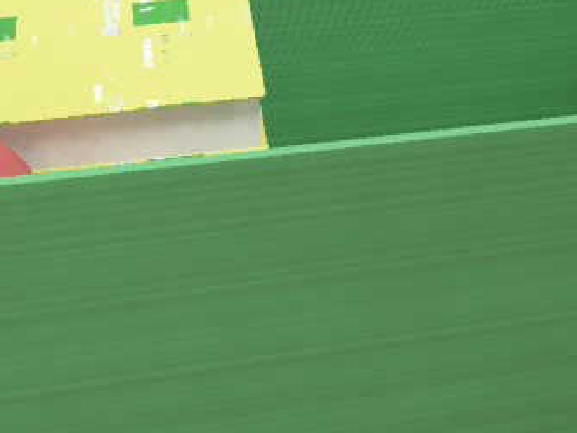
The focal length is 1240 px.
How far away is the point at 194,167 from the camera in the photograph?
271 mm

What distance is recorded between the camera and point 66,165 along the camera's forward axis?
0.451 m

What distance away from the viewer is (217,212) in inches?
10.93

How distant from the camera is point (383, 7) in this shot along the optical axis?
0.716 m

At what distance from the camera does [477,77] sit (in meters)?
0.757
